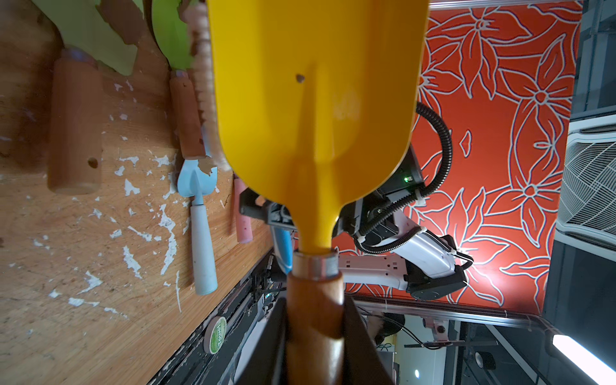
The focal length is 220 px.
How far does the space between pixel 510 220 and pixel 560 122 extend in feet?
1.089

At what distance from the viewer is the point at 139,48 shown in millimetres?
196

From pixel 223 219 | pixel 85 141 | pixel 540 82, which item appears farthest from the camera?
pixel 540 82

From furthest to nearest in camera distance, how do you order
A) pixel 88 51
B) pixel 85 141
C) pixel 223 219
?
pixel 223 219
pixel 88 51
pixel 85 141

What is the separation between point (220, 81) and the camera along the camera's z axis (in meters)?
0.072

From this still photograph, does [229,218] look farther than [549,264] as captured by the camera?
No

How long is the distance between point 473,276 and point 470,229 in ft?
0.550

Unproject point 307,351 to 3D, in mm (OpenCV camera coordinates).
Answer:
(-1, 51, 71)

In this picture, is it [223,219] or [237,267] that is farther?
[237,267]

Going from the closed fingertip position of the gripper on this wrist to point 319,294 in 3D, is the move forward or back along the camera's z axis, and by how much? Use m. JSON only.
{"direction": "back", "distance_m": 0.023}

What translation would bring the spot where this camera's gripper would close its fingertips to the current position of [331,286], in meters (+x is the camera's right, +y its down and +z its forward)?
(0.007, -0.019, -0.021)

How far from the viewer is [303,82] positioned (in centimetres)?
7.8

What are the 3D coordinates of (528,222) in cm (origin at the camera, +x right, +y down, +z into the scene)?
(74.8, 11.6, 74.1)

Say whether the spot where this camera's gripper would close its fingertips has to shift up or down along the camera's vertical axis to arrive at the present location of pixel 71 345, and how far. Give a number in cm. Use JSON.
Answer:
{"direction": "down", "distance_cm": 5.7}

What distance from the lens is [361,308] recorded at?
0.694 m

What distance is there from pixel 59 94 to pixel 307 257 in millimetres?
182

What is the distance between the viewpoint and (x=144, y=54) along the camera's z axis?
202 millimetres

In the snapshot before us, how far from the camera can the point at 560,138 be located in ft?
2.300

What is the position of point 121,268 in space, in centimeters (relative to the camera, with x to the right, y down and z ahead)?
(-16.6, 6.7, 18.8)

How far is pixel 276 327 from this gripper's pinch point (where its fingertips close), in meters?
0.024

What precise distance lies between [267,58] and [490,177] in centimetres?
92.2

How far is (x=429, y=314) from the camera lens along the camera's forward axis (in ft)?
2.394

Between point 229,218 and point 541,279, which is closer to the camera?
point 229,218

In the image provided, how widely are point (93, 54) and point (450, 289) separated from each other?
1.790 feet

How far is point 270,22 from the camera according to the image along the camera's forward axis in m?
0.073

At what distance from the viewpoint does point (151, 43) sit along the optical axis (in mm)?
209
